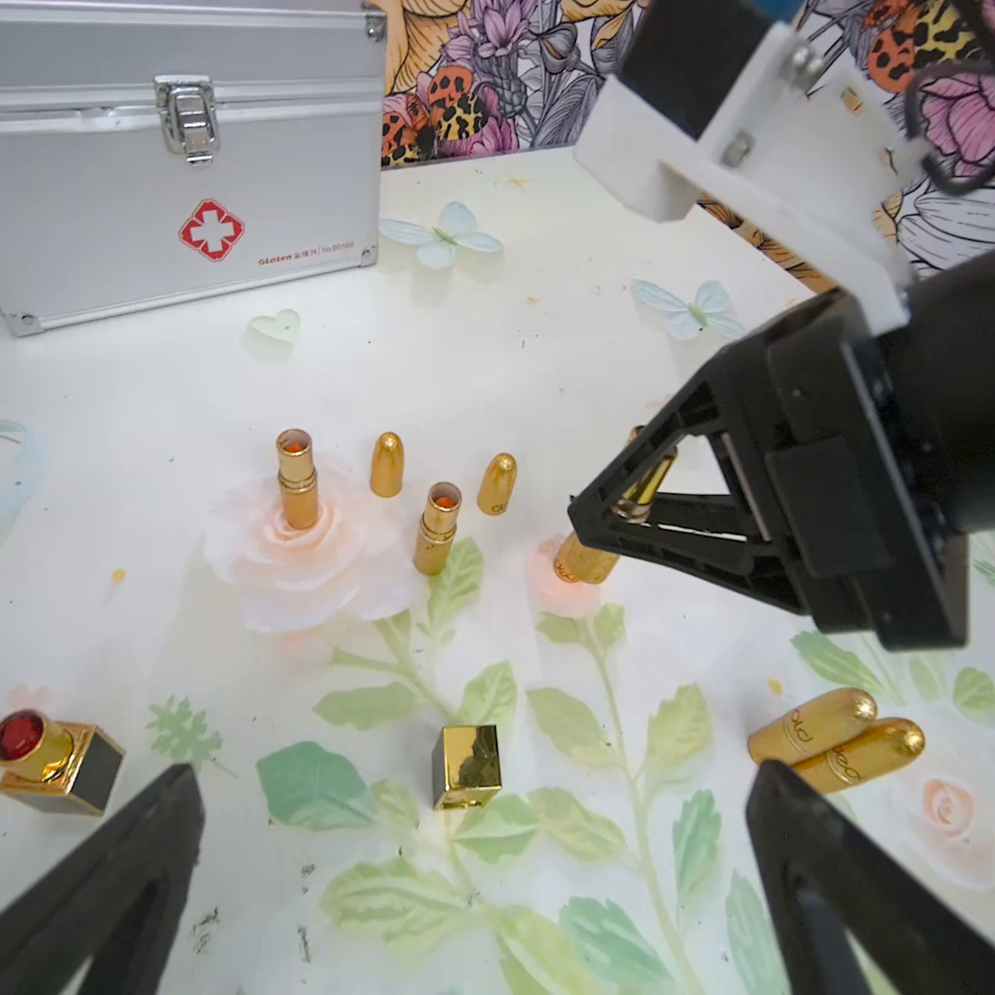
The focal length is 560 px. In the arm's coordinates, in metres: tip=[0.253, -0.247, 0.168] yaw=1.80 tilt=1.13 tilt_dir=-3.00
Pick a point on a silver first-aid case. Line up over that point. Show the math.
Silver first-aid case: at (148, 143)
Spot straight below the gripper: (405, 881)
Offset right in the image ≈ -0.183 m
Offset up in the image ≈ 0.322 m
Image right, in the arm's axes = (cos(yaw), sin(yaw)) = (cos(1.80), sin(1.80)) = (-0.227, 0.974)
Image up, in the arm's axes = (-sin(yaw), cos(yaw)) = (-0.974, -0.227)
Move = offset right * image right + offset up * image up = -0.183 * (-0.227, 0.974) + 0.322 * (-0.974, -0.227) = (-0.272, -0.251) m
Goal = tip + move = (0.253, -0.247) + (-0.272, -0.251) = (-0.019, -0.498) m
Distance to move = sqrt((-0.272)^2 + (-0.251)^2) = 0.370 m
Lined up already (within 0.02 m)? 0.370 >= 0.02, so no
